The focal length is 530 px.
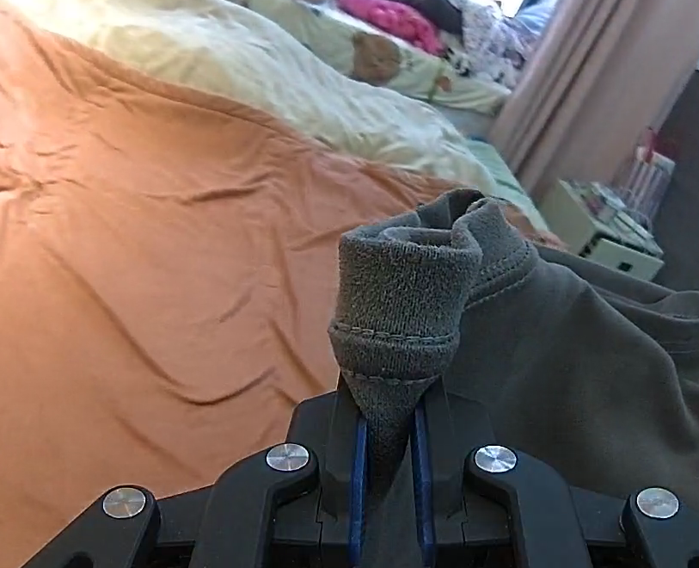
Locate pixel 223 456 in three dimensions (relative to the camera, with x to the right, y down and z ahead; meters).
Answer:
(-0.133, 0.185, 0.531)

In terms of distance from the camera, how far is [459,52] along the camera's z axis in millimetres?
1713

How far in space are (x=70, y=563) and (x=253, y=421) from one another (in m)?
0.55

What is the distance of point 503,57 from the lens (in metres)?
1.79

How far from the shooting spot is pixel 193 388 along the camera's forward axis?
58.3 cm

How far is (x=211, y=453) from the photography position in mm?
527

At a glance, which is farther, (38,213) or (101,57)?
(101,57)

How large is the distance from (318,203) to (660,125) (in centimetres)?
161.1

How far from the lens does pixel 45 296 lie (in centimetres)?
57.5

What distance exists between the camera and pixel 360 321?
95 mm

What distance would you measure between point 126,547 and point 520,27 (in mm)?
2183

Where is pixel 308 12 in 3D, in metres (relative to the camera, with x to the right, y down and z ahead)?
(-0.140, -0.844, 1.498)

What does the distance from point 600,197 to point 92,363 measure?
1.70 metres

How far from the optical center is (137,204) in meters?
0.79

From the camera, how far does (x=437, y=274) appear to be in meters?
0.09

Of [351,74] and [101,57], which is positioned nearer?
[101,57]

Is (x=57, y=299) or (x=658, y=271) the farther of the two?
(x=658, y=271)
